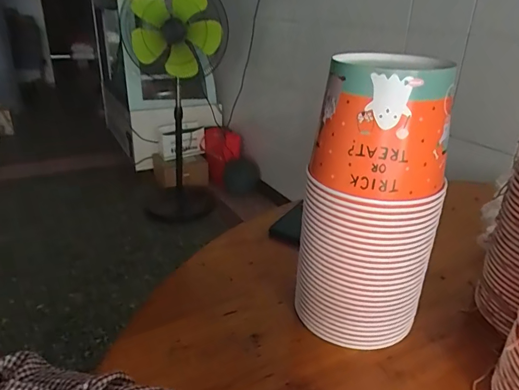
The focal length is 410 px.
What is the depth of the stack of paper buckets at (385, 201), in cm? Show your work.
Opposite edges: (392, 53), (356, 349)
Physical size: about 36.1 cm
Size in the image = sqrt((392 - 356)^2 + (349 - 53)^2) = 298 px
Depth = focal length * physical size / size in the image = 410 * 36.1 / 298 = 49.7 cm
